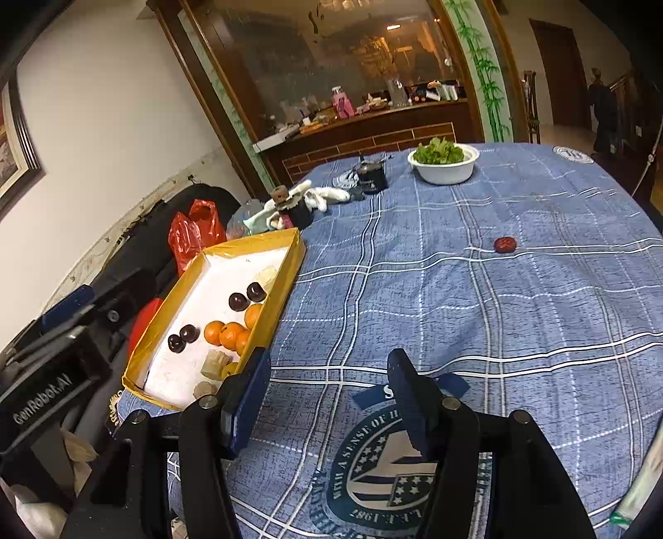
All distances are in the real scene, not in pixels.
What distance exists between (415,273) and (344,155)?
1115 mm

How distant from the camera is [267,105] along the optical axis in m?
1.299

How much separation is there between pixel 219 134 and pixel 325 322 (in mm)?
1660

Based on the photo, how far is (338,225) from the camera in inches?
17.44

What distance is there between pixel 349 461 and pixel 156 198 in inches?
65.21

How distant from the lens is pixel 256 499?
15.5 centimetres

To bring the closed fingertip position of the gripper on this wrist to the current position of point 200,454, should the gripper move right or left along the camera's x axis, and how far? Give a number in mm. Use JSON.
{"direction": "left", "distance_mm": 36}

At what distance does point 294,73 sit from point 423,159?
1233 mm

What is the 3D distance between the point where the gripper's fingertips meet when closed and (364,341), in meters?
0.127

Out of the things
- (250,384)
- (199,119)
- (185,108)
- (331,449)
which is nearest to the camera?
(250,384)

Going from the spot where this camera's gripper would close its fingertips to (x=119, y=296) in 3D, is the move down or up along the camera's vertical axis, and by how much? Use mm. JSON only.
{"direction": "up", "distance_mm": 32}

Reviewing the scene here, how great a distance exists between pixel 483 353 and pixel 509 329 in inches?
1.56

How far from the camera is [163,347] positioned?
35.4 cm

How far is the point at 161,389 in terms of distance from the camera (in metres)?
0.290

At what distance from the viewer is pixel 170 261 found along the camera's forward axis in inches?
44.03

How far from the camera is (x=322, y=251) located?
1.318 ft

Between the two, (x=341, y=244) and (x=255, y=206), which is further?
(x=255, y=206)

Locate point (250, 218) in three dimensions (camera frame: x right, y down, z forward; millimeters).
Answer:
(-157, -138, 494)

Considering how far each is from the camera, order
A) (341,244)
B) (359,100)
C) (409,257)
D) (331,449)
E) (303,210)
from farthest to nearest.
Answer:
(359,100), (303,210), (341,244), (409,257), (331,449)

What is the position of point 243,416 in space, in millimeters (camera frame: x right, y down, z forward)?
(-28, 43, 73)

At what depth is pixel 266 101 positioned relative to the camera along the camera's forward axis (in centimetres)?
127.9

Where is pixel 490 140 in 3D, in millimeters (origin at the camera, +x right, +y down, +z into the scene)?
(865, -770, 978)

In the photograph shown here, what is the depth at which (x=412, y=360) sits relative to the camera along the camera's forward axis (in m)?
0.215

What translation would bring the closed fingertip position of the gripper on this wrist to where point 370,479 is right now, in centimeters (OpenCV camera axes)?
(2.9, 9.9, 1.0)

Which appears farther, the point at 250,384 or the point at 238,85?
the point at 238,85

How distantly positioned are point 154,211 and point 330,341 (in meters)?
1.430
